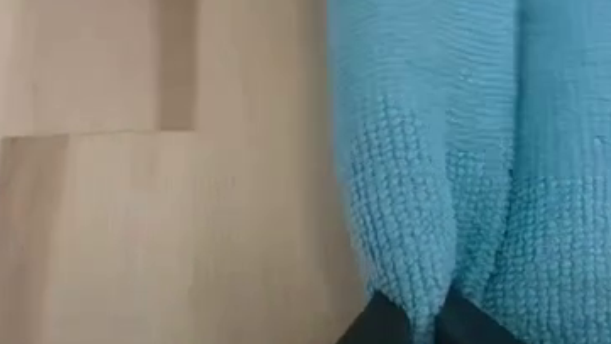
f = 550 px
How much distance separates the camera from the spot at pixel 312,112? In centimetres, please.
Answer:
It's roughly 11.9 cm from the lens.
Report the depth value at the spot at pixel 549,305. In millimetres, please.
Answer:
It's roughly 101 mm from the lens.
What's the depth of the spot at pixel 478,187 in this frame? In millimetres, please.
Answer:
About 106 mm.
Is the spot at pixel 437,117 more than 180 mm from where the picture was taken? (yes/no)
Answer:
no
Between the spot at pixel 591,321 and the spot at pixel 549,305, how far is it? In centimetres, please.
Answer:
I'd say 0.8 cm.
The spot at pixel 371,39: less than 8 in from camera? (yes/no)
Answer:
yes
